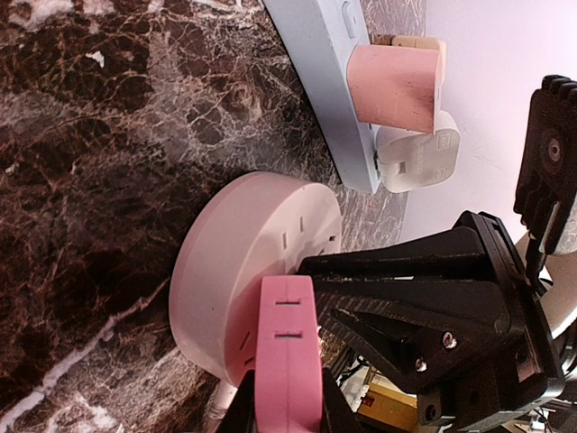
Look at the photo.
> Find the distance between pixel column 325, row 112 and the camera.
16.3 cm
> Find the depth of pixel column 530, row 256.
9.8 cm
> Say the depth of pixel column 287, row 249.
11.6 cm
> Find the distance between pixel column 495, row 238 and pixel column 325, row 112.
11.0 cm
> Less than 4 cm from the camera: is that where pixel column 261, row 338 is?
no
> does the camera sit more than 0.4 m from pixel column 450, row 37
yes
